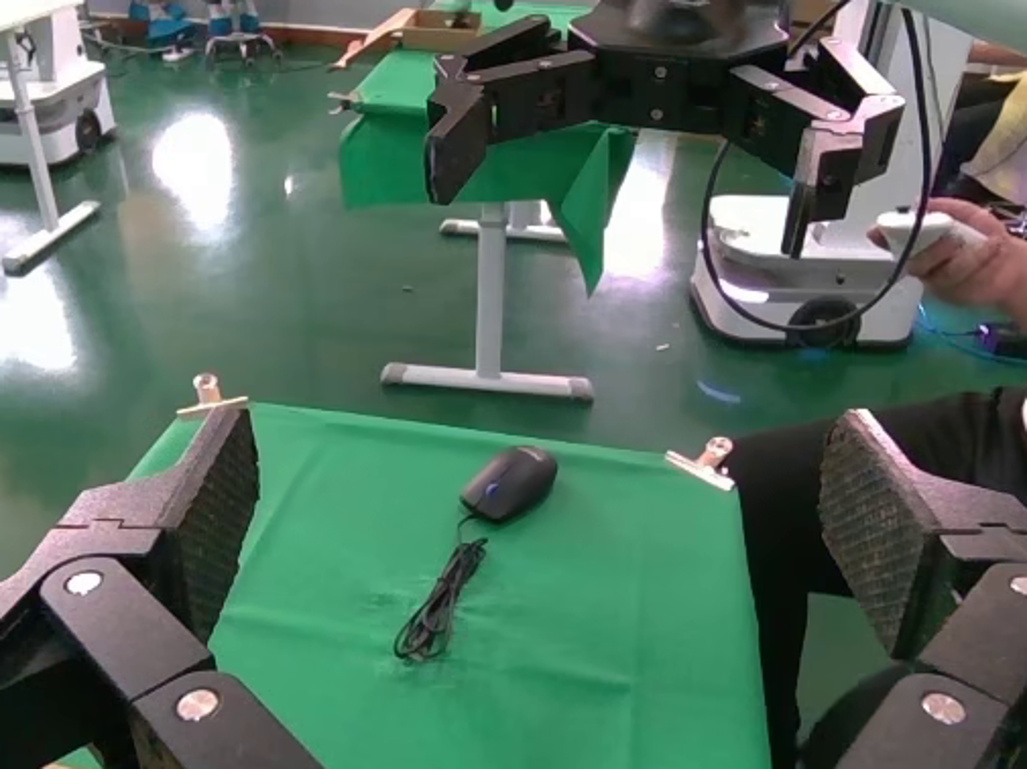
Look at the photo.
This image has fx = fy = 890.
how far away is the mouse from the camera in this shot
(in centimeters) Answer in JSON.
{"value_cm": 84.0}
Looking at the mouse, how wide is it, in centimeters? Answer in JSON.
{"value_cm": 6.2}
